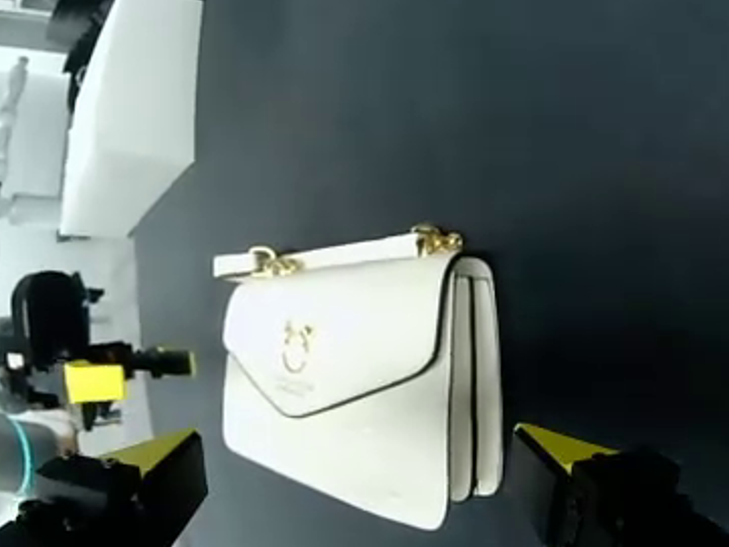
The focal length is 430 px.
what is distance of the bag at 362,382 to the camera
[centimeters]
Around 20.4 cm

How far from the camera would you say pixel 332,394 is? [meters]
Around 0.217 m

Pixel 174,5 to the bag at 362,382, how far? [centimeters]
Around 63.9 cm

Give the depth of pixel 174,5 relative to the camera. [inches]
Around 20.5 in

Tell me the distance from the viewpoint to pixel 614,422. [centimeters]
Around 16.9 cm

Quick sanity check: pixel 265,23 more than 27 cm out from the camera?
Yep

